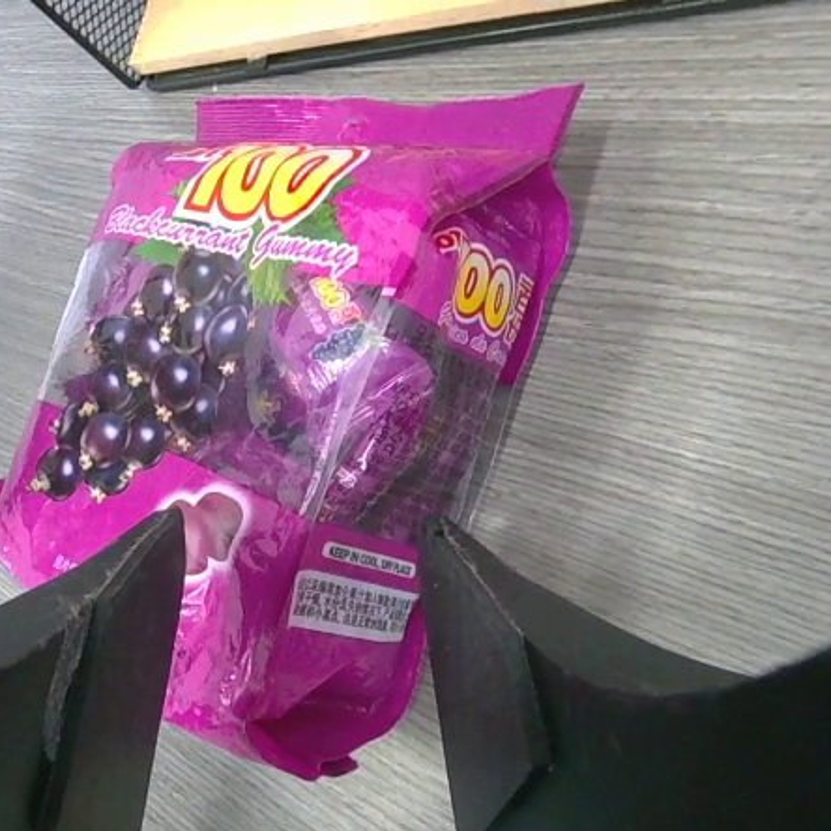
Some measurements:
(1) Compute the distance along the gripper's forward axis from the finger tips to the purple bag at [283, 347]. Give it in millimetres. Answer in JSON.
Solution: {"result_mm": 42}
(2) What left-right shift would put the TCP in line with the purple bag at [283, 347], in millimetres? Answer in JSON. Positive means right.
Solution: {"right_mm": -3}
